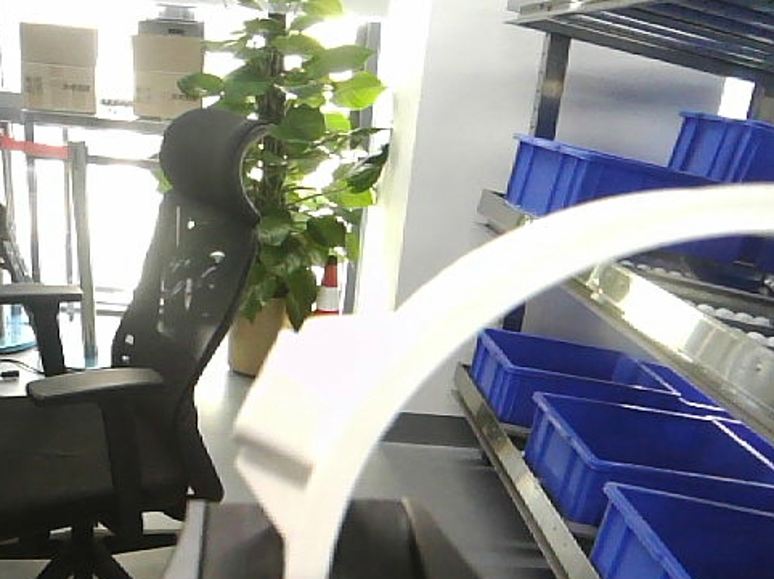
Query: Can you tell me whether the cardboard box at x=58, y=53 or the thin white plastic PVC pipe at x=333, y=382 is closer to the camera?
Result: The thin white plastic PVC pipe
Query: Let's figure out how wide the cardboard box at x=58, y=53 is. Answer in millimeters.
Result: 234 millimeters
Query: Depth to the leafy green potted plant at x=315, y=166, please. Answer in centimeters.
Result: 278.6 centimeters
